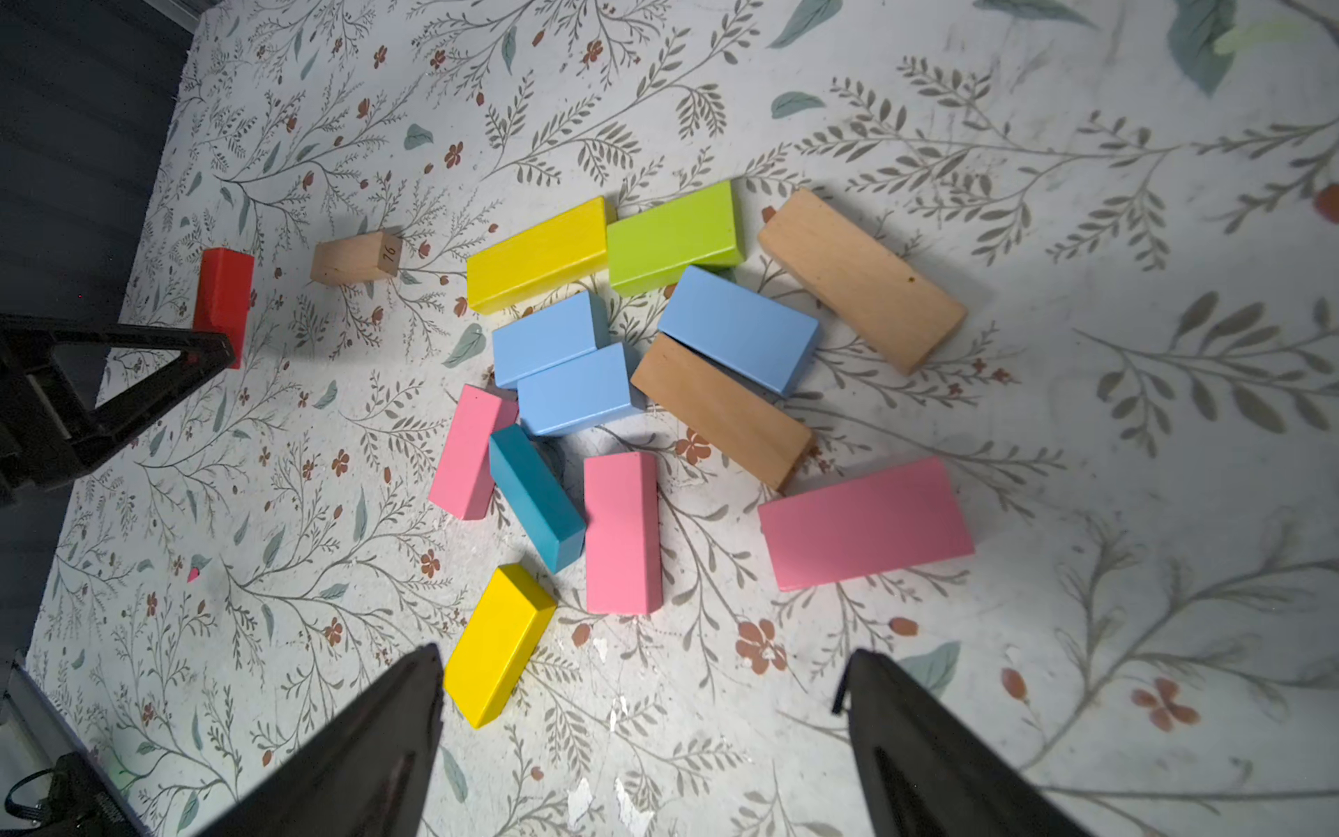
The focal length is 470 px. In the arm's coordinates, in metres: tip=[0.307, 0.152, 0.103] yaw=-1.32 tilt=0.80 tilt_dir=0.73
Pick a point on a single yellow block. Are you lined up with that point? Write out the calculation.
Single yellow block: pixel (499, 642)
Going straight down, the gripper lands at: (759, 608)
Error right in the picture ~ -0.114 m
Error up in the picture ~ -0.019 m
Picture right, in the arm's axes = (cos(yaw), sin(yaw)) = (cos(-1.32), sin(-1.32)) = (0.248, -0.969)
Picture up, in the arm's axes = (-sin(yaw), cos(yaw)) = (0.969, 0.248)
Move = error right * picture right + error up * picture up = -0.114 * (0.248, -0.969) + (-0.019) * (0.969, 0.248) = (-0.047, 0.106) m
New position = tip + move = (0.307, 0.152) + (-0.047, 0.106) = (0.260, 0.258) m
Distance to move = sqrt((-0.047)**2 + 0.106**2) = 0.116 m
Lined up (within 0.02 m)? 0.116 >= 0.02, so no
